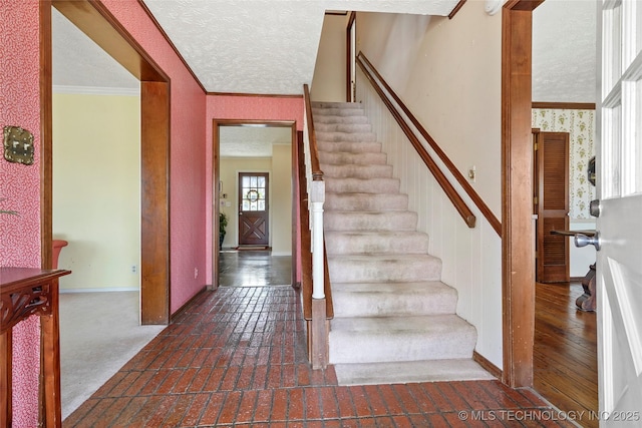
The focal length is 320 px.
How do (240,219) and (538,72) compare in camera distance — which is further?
(240,219)

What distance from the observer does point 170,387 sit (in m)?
1.82

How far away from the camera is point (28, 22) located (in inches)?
52.7

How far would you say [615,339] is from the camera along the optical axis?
88cm

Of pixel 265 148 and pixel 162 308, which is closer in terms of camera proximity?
pixel 162 308

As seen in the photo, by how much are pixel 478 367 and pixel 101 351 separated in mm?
2594

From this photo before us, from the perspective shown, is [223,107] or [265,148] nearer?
[223,107]

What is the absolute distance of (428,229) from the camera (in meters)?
2.84

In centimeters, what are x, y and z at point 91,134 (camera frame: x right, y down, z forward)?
(-295, -102, 410)

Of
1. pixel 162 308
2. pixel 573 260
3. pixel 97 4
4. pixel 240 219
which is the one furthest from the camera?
pixel 240 219

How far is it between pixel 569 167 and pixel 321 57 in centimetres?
486

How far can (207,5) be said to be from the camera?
236cm

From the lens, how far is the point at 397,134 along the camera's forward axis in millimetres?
3545

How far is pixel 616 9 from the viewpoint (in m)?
0.89

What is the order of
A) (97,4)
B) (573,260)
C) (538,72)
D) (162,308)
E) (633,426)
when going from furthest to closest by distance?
(573,260)
(538,72)
(162,308)
(97,4)
(633,426)

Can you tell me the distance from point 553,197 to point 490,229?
3.37 meters

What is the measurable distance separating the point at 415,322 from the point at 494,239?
780 mm

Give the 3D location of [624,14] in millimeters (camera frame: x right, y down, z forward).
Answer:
(785, -516, 823)

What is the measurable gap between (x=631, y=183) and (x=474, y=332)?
1.58 meters

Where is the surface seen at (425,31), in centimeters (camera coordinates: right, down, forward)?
(98, -170, 297)

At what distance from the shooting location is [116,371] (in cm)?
200

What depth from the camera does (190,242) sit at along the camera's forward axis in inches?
139

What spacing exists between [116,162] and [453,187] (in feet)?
13.4
